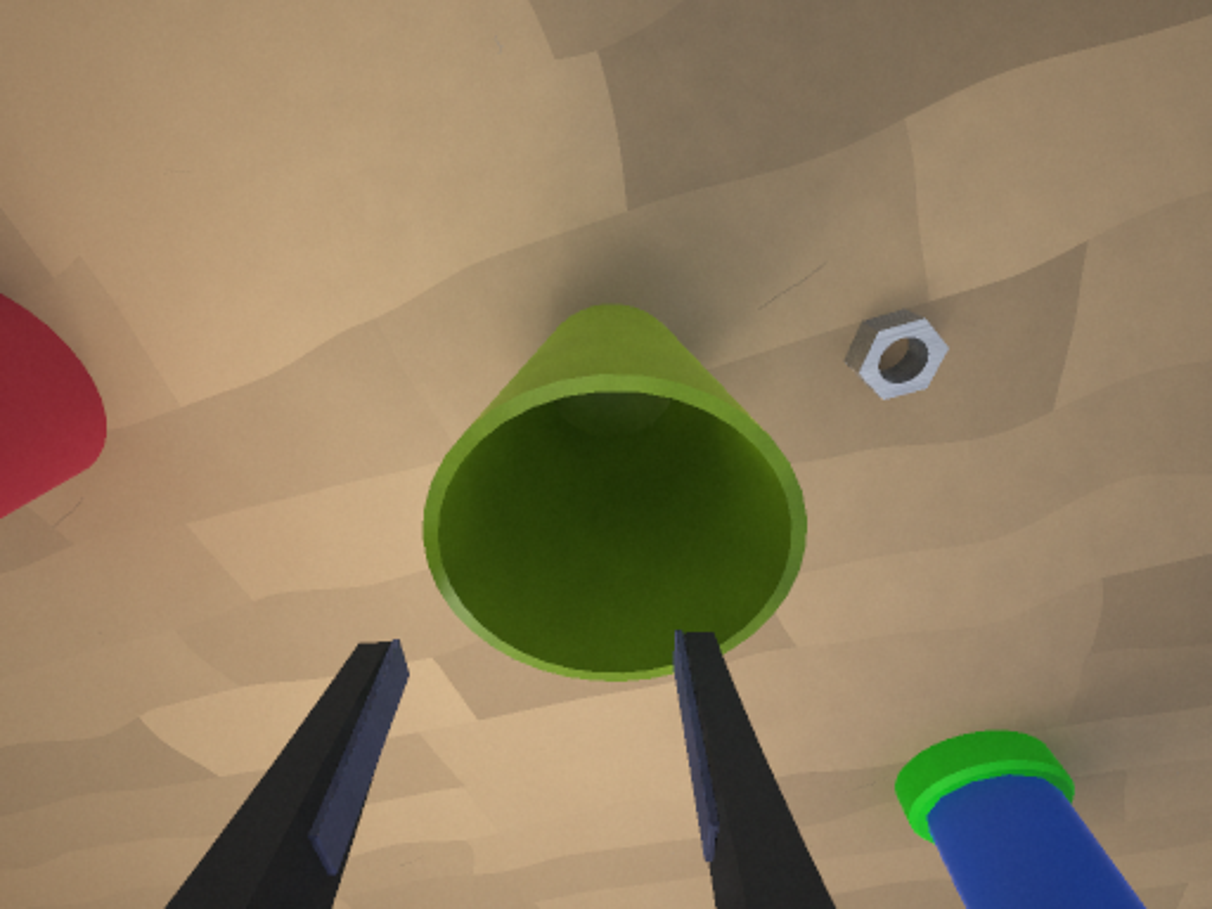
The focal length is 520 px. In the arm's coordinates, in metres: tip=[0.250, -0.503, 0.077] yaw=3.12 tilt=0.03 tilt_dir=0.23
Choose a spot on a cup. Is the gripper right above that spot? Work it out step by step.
Cup: pixel (614, 507)
Spot straight below the gripper: (557, 531)
Gap right in the picture ≈ 0.017 m
Gap up in the picture ≈ -0.004 m
Picture right, in the arm's axes = (cos(yaw), sin(yaw)) = (cos(3.12), sin(3.12)) = (-1.000, 0.022)
Picture up, in the arm's axes = (-sin(yaw), cos(yaw)) = (-0.022, -1.000)
Move = gap right · picture right + gap up · picture up = 0.017 · (-1.000, 0.022) + (-0.004) · (-0.022, -1.000) = (-0.017, 0.004) m
Target = tip + move = (0.250, -0.503) + (-0.017, 0.004) = (0.233, -0.499) m
Distance to move = √((-0.017)² + 0.004²) = 0.017 m
Lined up (within 0.02 m)? 0.017 < 0.02, so yes
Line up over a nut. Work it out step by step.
Nut: pixel (910, 365)
Spot straight below the gripper: (557, 531)
Gap right in the picture ≈ 0.123 m
Gap up in the picture ≈ 0.030 m
Picture right, in the arm's axes = (cos(yaw), sin(yaw)) = (cos(3.12), sin(3.12)) = (-1.000, 0.022)
Picture up, in the arm's axes = (-sin(yaw), cos(yaw)) = (-0.022, -1.000)
Move = gap right · picture right + gap up · picture up = 0.123 · (-1.000, 0.022) + 0.030 · (-0.022, -1.000) = (-0.124, -0.027) m
Target = tip + move = (0.250, -0.503) + (-0.124, -0.027) = (0.126, -0.530) m
Distance to move = √((-0.124)² + (-0.027)²) = 0.127 m
Lined up before the move (within 0.02 m)? 0.127 ≥ 0.02, so no
